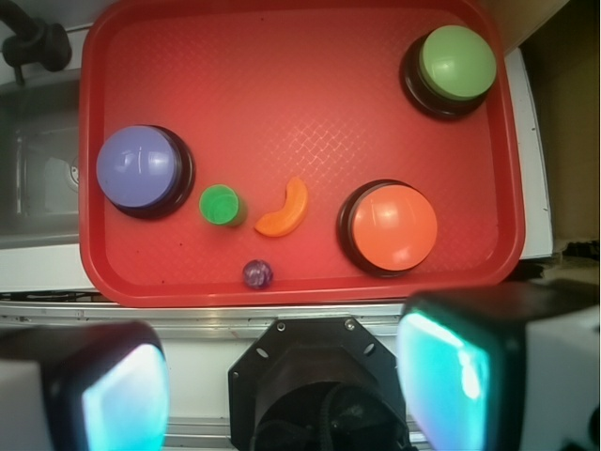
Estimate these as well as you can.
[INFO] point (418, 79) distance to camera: 28 cm
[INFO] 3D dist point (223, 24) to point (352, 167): 19 cm
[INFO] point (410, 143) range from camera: 29 cm
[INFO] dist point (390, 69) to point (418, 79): 3 cm
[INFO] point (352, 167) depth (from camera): 29 cm
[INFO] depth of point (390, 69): 30 cm
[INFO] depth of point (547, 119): 29 cm
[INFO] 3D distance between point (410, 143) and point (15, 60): 41 cm
